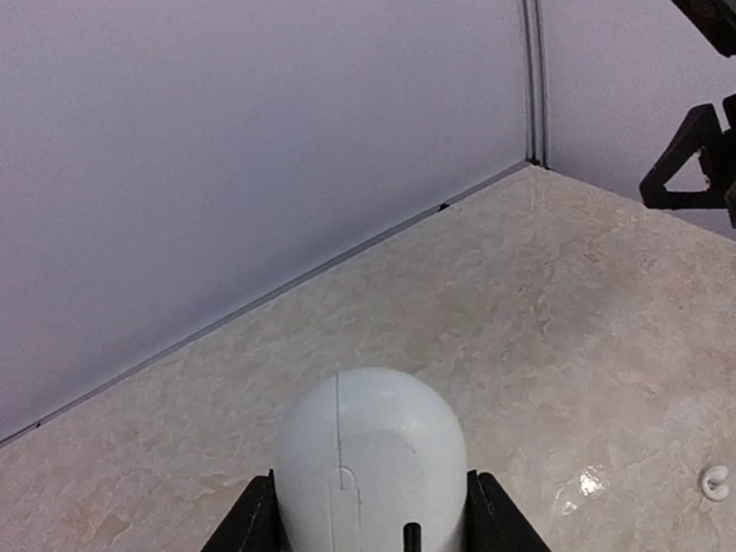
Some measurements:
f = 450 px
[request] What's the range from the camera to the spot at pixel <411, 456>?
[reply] Close to 8.0 centimeters.
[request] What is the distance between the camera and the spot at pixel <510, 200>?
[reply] Depth: 65.4 centimeters.
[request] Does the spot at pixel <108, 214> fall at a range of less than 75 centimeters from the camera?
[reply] yes
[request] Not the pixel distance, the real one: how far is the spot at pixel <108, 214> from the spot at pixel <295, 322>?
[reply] Somewhere around 24.4 centimeters.
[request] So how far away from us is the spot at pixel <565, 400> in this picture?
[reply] The camera is 35.8 centimeters from the spot at pixel <565, 400>.
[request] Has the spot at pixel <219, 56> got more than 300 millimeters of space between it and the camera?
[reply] yes
